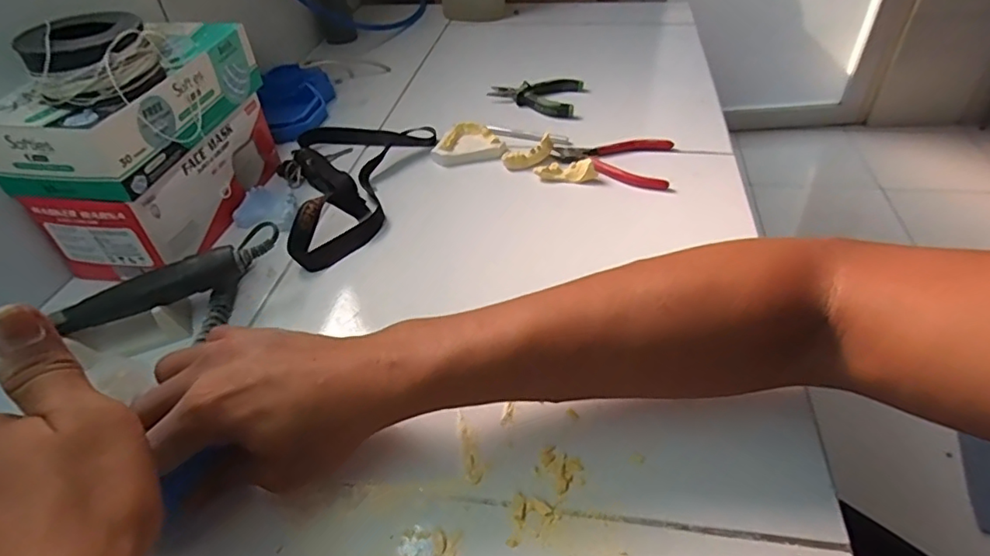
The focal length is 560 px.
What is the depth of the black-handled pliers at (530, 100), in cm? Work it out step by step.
Opposite edges: (491, 90), (584, 90)
Physical size across the view ≈ 11.7 cm
Size in pixels = 584 - 491 = 93 px
Distance from the camera = focal length × physical size / size in pixels = 560 × 11.7 / 93 = 70.5 cm
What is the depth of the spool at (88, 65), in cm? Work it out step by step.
Opposite edges: (14, 51), (159, 52)
Physical size across the view ≈ 10.7 cm
Size in pixels = √((159 - 14)² + (52 - 51)²) = 145 px
Distance from the camera = focal length × physical size / size in pixels = 560 × 10.7 / 145 = 41.3 cm
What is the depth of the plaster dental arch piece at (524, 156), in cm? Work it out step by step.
Opposite edges: (505, 167), (553, 143)
Physical size across the view ≈ 5.7 cm
Size in pixels = √((553 - 505)² + (167 - 143)²) = 54 px
Distance from the camera = focal length × physical size / size in pixels = 560 × 5.7 / 54 = 59.1 cm
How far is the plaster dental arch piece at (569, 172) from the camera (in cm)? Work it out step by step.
Opposite edges: (536, 175), (596, 169)
Physical size across the view ≈ 6.0 cm
Size in pixels = √((596 - 536)² + (175 - 169)²) = 60 px
Distance from the camera = focal length × physical size / size in pixels = 560 × 6.0 / 60 = 56.0 cm
